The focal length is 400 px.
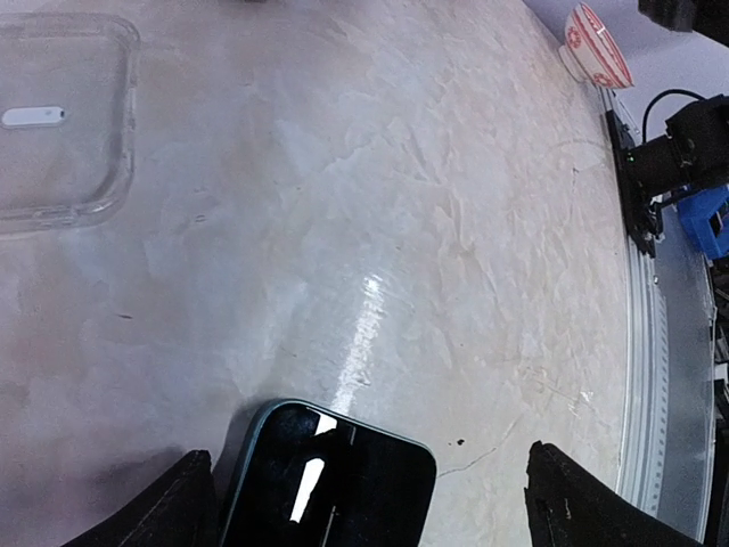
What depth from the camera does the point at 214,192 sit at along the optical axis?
0.390ft

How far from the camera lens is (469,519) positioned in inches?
5.72

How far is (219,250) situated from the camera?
0.116 metres

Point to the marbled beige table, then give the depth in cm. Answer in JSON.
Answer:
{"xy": [456, 228], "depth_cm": 18.1}

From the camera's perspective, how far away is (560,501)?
0.240ft

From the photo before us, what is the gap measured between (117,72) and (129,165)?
3.8 cm

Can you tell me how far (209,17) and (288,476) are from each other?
0.170 metres

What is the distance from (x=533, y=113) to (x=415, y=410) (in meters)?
0.244

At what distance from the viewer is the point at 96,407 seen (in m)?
0.085

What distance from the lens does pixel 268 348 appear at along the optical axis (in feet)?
0.386

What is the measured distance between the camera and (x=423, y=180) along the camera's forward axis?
6.93 inches

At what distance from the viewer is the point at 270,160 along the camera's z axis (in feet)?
0.437

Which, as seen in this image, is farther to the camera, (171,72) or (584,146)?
(584,146)

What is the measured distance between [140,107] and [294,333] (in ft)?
0.295

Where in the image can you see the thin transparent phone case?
[68, 125]

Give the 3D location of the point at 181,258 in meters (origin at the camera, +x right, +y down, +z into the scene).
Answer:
(-0.053, -0.005, 0.108)

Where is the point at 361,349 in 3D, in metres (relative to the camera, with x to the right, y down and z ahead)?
(-0.002, 0.026, 0.136)

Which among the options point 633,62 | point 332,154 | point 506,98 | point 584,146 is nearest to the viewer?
point 332,154

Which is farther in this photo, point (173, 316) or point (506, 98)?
point (506, 98)
